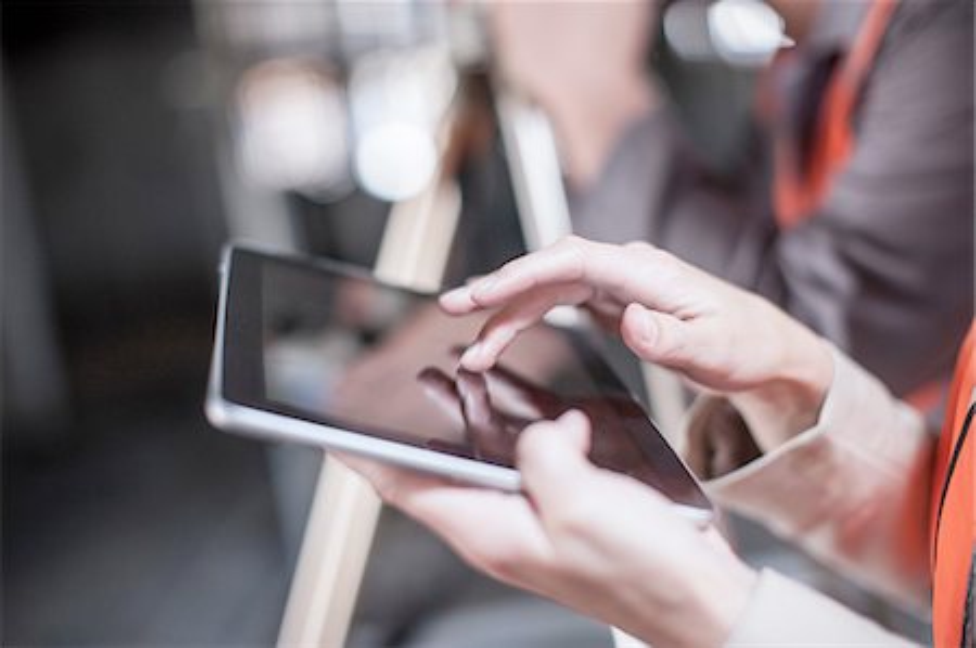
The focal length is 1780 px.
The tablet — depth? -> 72.5 cm
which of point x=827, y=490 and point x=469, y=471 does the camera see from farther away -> point x=827, y=490
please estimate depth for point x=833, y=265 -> 81.3 cm
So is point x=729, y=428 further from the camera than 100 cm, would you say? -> nope
